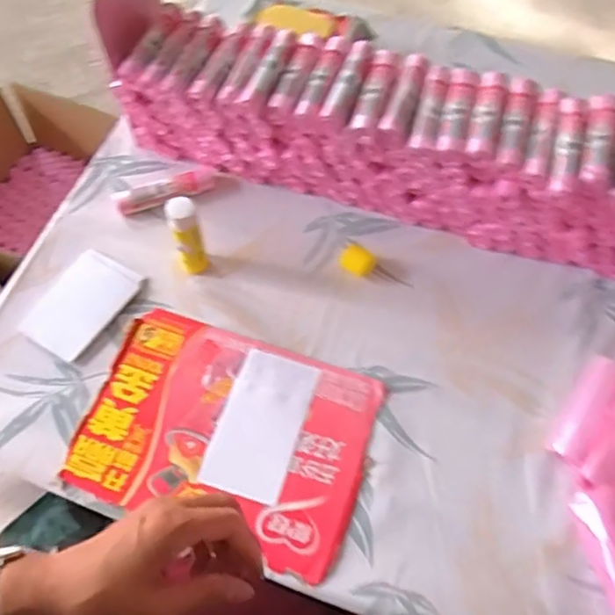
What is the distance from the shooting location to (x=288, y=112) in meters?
0.684

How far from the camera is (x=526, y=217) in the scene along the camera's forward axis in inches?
26.79

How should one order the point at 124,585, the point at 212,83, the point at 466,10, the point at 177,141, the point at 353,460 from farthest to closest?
the point at 466,10 > the point at 177,141 > the point at 212,83 > the point at 353,460 > the point at 124,585

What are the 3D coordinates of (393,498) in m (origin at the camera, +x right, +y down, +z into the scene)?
(0.081, 0.181, 0.608)

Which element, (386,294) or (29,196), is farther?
(29,196)

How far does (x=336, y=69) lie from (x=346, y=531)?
0.474 metres

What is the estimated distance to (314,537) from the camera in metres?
0.589

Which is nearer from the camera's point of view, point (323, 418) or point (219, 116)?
point (323, 418)

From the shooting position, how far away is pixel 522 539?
58.1cm

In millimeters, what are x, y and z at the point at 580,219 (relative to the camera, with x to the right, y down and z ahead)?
(282, -91, 664)

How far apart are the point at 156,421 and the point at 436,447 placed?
0.281m

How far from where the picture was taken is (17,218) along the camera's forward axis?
1132mm

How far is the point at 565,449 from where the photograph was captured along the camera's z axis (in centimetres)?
61.4

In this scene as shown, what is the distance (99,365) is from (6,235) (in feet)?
1.807

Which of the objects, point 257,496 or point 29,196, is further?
point 29,196

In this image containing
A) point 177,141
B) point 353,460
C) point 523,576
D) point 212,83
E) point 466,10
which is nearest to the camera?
point 523,576

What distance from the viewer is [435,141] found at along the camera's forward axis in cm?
65.7

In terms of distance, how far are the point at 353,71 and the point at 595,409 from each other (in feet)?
1.408

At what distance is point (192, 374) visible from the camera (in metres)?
0.675

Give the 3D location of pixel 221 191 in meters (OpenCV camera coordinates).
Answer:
(-0.107, -0.144, 0.802)

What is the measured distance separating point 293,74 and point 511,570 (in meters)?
0.544

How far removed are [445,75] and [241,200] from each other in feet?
0.918

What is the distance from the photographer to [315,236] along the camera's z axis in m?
0.767
